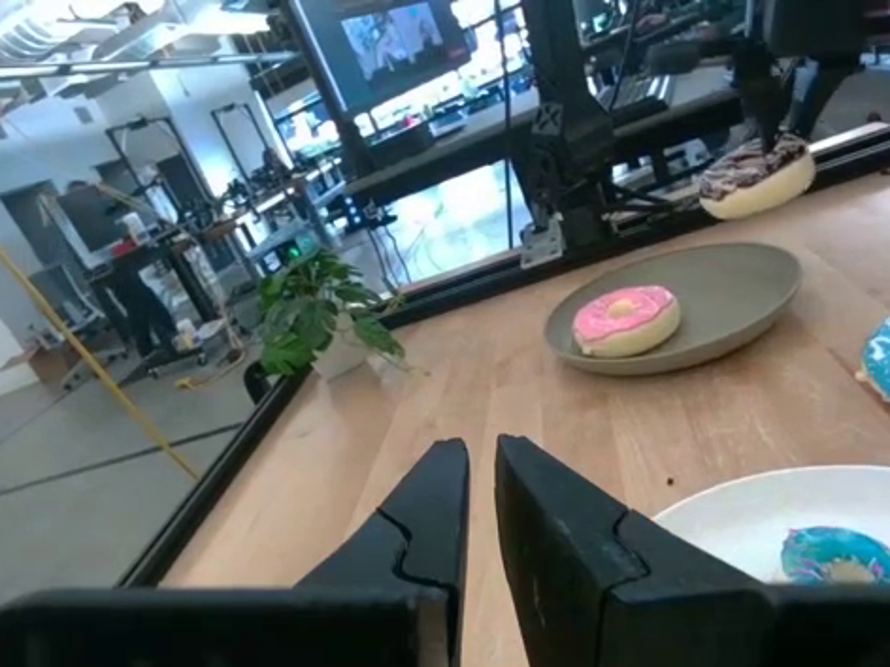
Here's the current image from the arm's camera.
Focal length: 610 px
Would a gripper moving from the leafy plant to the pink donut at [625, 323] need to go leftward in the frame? no
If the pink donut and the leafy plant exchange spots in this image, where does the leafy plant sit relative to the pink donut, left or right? right
